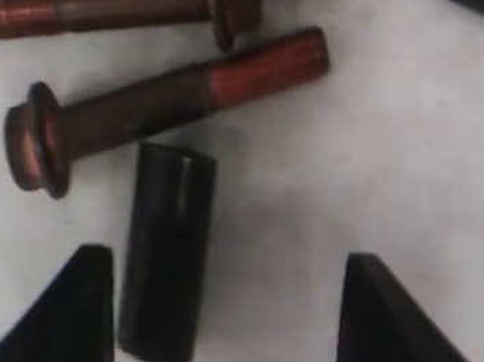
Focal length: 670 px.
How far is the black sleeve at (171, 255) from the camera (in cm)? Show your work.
Physical span ≈ 1.7 cm
Endpoints: (127, 250), (205, 260)
Apparent span = √((205 − 127)² + (260 − 250)²) = 79 px
Distance from the camera = focal length × physical span ÷ apparent span = 670 × 1.7 ÷ 79 = 14.4 cm
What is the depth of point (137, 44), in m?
0.157
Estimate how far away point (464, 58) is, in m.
0.150
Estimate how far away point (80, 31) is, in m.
0.155
